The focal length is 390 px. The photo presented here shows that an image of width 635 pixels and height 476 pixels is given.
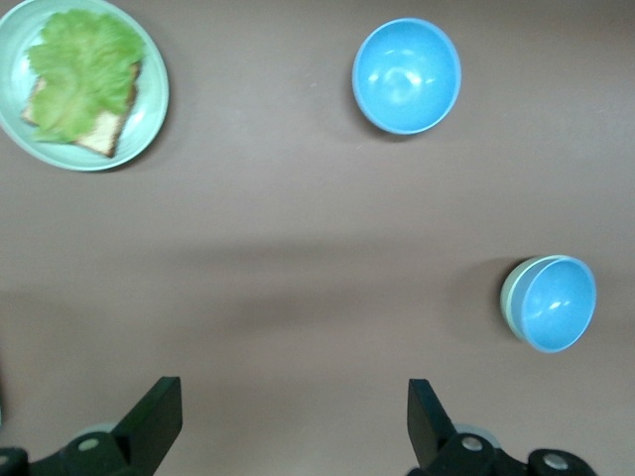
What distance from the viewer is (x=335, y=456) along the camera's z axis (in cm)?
60.8

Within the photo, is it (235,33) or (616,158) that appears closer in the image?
(235,33)

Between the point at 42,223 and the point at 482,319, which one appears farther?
the point at 482,319

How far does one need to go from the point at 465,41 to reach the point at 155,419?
575mm

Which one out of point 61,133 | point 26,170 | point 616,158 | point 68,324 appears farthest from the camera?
point 616,158

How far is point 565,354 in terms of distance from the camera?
0.629 m

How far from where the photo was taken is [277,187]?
1.718 ft

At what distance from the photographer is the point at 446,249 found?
0.570 metres

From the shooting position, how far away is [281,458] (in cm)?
59.7

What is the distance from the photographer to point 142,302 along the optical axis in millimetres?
525

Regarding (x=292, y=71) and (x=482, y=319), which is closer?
(x=292, y=71)

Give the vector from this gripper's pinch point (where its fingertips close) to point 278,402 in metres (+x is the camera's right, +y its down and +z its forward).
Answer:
(-0.054, 0.179, 0.415)

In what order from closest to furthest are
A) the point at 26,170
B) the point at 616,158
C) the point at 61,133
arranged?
the point at 61,133, the point at 26,170, the point at 616,158

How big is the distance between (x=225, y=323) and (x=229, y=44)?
37.3 cm

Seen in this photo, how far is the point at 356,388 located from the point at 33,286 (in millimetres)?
476

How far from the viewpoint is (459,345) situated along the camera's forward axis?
0.601 metres

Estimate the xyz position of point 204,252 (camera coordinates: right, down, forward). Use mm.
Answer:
(-158, 14, 525)

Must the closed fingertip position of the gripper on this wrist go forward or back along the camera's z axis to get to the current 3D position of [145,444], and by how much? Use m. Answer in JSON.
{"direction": "back", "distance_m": 0.044}

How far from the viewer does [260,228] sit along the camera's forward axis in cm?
53.0

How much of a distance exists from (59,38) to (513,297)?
0.663m

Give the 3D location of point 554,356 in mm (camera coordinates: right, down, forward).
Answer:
(384, 188, 627)

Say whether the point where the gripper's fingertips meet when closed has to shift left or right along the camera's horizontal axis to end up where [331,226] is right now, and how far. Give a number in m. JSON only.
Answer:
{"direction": "right", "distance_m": 0.026}

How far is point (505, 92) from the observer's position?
0.540 meters

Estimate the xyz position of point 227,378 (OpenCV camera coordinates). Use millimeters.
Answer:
(-136, 199, 561)

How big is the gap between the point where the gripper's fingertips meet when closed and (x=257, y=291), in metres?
0.388

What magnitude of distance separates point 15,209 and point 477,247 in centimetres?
63.5

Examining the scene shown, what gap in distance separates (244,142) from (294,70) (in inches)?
4.46
